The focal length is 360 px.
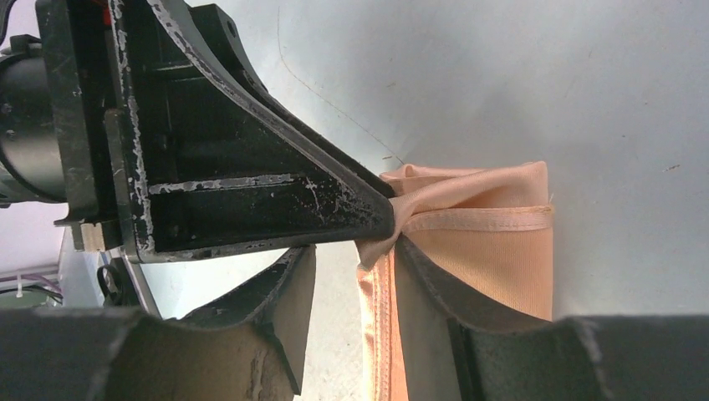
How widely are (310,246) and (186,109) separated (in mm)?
62

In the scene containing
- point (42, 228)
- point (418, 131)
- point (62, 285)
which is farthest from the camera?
point (62, 285)

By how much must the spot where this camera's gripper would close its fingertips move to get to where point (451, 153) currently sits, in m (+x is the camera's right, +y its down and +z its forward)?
(0.045, -0.039, 0.017)

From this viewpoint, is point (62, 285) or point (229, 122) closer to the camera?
point (229, 122)

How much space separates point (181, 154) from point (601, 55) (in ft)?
0.498

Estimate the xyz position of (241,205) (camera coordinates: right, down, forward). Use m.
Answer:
(-0.039, 0.002, 0.121)

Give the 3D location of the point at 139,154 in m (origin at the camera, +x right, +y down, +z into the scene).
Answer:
(-0.067, -0.014, 0.109)

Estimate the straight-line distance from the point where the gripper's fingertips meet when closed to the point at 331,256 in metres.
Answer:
0.072

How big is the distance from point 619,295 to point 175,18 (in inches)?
6.89

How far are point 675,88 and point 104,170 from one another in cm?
18.5

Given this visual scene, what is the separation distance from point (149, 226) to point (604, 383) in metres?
0.118

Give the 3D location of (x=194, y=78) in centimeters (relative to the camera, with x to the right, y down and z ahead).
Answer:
(-5.3, -4.0, 11.7)

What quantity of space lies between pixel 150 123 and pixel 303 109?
126 mm

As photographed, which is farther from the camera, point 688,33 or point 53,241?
point 53,241

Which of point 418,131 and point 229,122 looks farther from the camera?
point 418,131

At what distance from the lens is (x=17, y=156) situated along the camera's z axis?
0.121 m

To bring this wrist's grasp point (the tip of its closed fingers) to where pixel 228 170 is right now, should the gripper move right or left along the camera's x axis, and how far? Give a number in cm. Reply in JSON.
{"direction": "left", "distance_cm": 4.1}

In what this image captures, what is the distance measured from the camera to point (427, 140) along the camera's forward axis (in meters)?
0.174

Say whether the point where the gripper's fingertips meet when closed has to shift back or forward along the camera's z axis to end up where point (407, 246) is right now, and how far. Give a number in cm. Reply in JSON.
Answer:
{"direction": "back", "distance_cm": 2.3}

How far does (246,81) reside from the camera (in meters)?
0.149

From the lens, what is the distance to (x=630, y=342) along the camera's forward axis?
31 millimetres

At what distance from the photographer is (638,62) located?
12.2cm

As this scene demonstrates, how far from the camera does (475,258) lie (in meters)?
0.142

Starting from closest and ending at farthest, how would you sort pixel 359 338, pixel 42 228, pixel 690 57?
1. pixel 690 57
2. pixel 359 338
3. pixel 42 228

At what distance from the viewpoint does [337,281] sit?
215mm

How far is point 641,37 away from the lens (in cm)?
12.2

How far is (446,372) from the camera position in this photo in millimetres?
64
